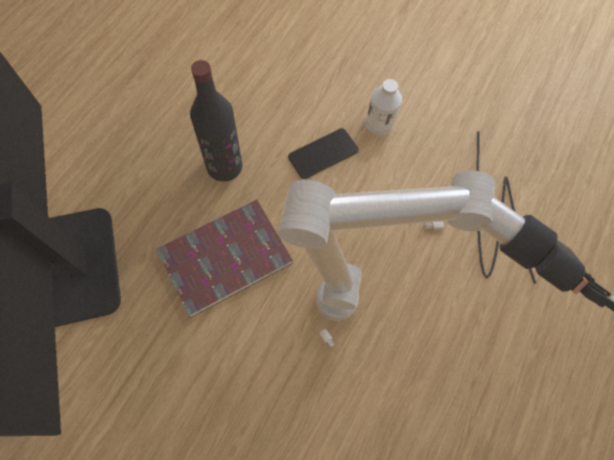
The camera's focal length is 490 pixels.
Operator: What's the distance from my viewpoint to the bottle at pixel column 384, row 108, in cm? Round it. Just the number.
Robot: 99
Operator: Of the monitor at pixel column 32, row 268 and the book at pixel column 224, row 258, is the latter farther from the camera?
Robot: yes
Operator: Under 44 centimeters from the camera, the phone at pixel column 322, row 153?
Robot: no
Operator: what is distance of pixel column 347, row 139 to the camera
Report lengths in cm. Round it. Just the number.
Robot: 106
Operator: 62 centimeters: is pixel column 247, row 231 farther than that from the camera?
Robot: yes
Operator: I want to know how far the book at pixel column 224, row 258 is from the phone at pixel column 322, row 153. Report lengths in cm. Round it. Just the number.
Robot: 31
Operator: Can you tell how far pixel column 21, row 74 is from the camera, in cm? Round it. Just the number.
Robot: 111
